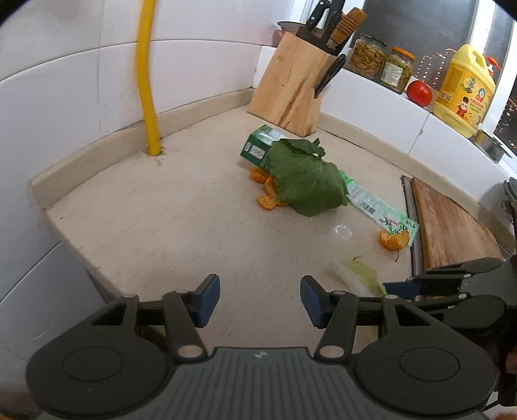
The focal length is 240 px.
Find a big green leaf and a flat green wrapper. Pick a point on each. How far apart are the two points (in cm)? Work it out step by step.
Big green leaf: at (307, 181), depth ≈ 29.3 cm
Flat green wrapper: at (377, 210), depth ≈ 34.5 cm
Offset across the image ≈ 13.0 cm
Depth offset = 34.5 − 29.3 = 5.2 cm
Distance = √(offset across the image² + depth offset²) = √(13.0² + 5.2²) = 14.0 cm
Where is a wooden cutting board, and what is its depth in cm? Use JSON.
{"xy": [452, 226], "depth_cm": 35.0}
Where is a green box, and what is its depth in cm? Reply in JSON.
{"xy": [258, 149], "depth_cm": 30.3}
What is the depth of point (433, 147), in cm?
46.7
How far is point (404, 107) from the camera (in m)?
0.454
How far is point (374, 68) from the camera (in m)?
0.458
